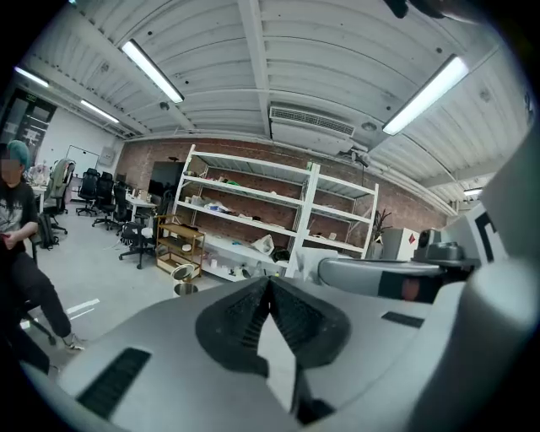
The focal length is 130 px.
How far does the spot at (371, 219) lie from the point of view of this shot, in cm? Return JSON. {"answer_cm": 149.9}
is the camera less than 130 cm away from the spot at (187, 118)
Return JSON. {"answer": false}
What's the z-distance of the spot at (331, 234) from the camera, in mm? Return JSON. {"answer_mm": 1977}
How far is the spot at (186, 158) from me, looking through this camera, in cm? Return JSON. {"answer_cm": 244.0}
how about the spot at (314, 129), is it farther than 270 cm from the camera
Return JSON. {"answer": false}
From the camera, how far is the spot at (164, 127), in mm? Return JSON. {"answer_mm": 2537}
